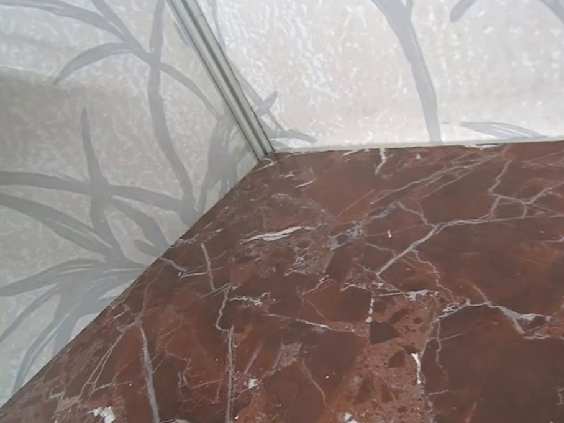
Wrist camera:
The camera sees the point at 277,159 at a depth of 78.2 cm.
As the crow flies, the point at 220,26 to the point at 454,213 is 53.5 cm.
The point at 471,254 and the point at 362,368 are 14.0 cm apart.
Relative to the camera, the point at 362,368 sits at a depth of 32.8 cm.
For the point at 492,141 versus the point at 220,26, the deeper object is the point at 220,26.
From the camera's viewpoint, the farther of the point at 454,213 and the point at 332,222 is the point at 332,222.
